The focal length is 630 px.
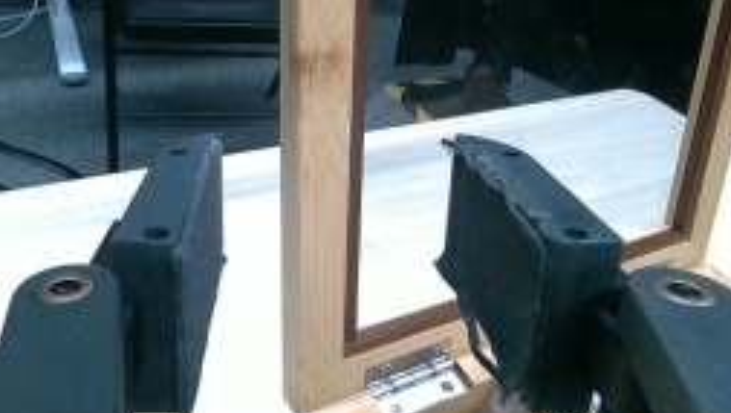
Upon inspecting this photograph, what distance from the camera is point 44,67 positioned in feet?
5.109

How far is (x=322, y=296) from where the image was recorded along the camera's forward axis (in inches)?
8.13

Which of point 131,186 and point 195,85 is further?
point 195,85

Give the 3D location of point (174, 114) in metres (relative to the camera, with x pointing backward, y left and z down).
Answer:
(-1.506, 0.475, -0.230)

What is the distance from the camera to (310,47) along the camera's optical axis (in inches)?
6.88

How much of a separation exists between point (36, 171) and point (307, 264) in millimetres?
1264

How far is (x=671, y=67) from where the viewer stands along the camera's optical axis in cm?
28.4

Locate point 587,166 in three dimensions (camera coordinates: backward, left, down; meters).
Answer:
(-0.280, -0.093, -0.018)

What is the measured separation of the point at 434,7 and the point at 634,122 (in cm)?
12.8

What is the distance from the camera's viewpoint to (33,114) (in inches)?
55.41

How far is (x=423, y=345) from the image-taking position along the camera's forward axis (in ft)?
0.794

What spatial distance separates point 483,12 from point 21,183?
1256 millimetres

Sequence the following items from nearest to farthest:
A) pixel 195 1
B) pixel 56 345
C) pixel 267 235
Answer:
pixel 56 345 < pixel 267 235 < pixel 195 1

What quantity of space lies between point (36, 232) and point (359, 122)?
24.6cm

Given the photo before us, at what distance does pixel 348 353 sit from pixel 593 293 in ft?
0.495

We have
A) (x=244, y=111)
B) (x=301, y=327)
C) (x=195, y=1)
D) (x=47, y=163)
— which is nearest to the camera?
(x=301, y=327)

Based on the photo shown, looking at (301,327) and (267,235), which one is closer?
(301,327)

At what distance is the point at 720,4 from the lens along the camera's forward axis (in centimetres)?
27.8

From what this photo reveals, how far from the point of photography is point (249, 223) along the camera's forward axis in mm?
392

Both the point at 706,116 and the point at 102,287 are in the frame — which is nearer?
the point at 102,287

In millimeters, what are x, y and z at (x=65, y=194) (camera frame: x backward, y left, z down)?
(-372, 187, -7)

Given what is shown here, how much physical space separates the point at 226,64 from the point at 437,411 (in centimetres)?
167.0

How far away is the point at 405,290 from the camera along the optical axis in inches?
9.35
